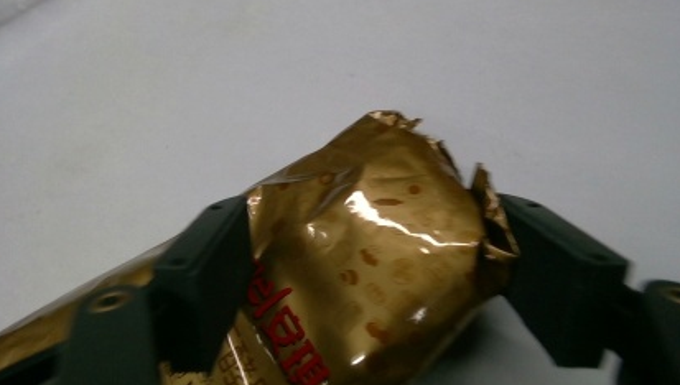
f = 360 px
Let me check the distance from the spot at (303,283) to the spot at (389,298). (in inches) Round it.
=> About 1 inch, straight-line.
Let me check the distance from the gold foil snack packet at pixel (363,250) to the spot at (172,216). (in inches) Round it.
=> About 4 inches, straight-line.
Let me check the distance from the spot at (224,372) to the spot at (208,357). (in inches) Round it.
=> About 1 inch, straight-line.
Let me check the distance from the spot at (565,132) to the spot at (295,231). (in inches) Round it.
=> About 5 inches, straight-line.
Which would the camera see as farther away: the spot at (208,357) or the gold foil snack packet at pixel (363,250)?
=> The gold foil snack packet at pixel (363,250) is more distant.
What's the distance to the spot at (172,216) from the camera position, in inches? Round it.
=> It's roughly 6 inches from the lens.
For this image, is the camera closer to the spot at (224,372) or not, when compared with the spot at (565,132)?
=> yep
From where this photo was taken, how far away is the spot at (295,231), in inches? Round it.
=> Close to 4 inches.
